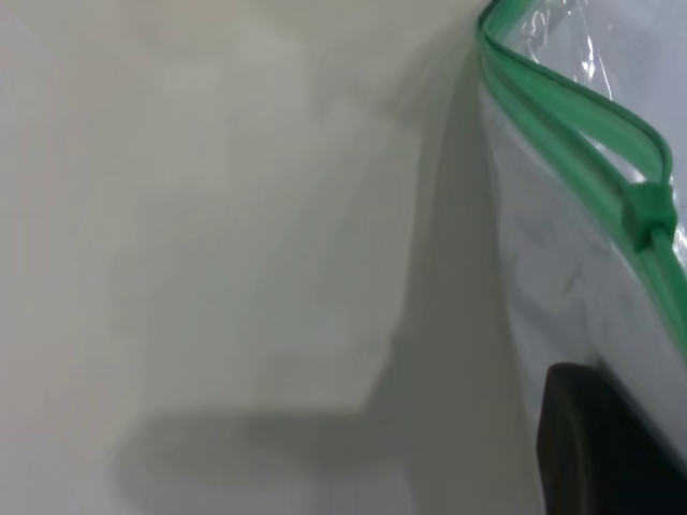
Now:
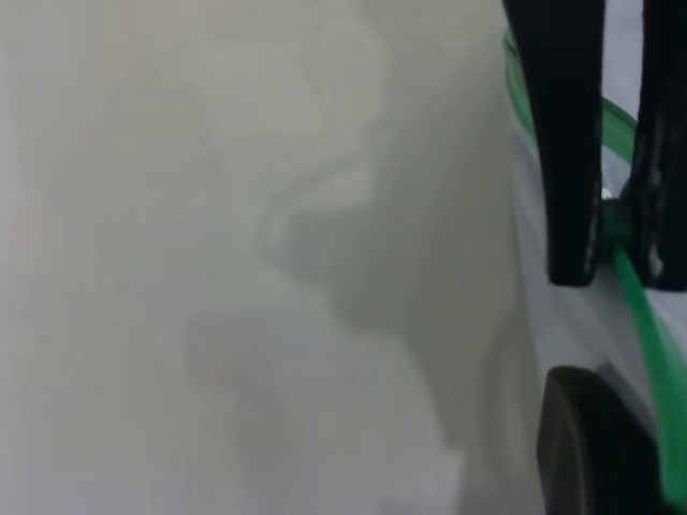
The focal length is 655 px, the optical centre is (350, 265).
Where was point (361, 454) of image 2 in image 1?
[254, 281]
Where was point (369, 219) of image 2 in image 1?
[338, 34]
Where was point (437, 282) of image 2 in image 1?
[392, 129]
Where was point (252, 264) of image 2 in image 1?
[187, 36]
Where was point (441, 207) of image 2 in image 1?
[421, 50]
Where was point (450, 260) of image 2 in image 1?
[413, 110]
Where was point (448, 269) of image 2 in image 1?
[407, 119]
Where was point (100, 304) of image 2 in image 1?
out of view
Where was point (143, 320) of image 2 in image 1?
[34, 55]
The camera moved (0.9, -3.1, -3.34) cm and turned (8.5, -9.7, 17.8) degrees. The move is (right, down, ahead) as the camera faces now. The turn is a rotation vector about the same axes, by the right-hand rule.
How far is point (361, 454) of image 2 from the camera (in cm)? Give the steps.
Same point in image 1: (254, 281)
Lens distortion: small
Without the rotation = (254, 281) rotated by (-8.5, 9.7, -17.8) degrees = (388, 389)
Parallax in y = 389 − 454 = -65 px
Pixels from centre = 389 − 265 = 124 px
Depth = (focal length × move down − pixels from centre × move ahead) / parallax = (655 × (-3.1) − 124 × (-3.34)) / (-65) = (-2030.5 − (-414.16)) / (-65) = -1616.34 / (-65) = 24.9 cm
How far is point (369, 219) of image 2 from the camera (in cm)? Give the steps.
Same point in image 1: (338, 34)
Lens distortion: small
Without the rotation = (338, 34) rotated by (-8.5, 9.7, -17.8) degrees = (393, 134)
Parallax in y = 134 − 219 = -85 px
Pixels from centre = 134 − 265 = -131 px
Depth = (focal length × move down − pixels from centre × move ahead) / parallax = (655 × (-3.1) − (-131) × (-3.34)) / (-85) = (-2030.5 − 437.54) / (-85) = -2468.04 / (-85) = 29.0 cm
